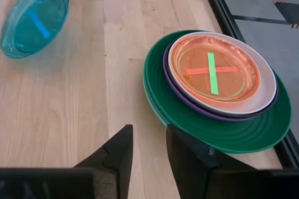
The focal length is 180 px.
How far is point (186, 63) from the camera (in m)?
0.320
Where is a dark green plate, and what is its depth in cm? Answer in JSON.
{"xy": [246, 132], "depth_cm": 27.4}
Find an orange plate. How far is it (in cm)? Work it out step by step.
Position in the image: (213, 66)
Edges: (170, 63), (259, 74)
Span in the image = √((259 − 170)² + (74 − 63)²) = 90 px
True span ≈ 15.7 cm
Distance from the camera = focal length × true span / span in the image = 180 × 15.7 / 90 = 31.4 cm
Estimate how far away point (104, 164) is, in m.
0.060
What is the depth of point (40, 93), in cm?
29.9
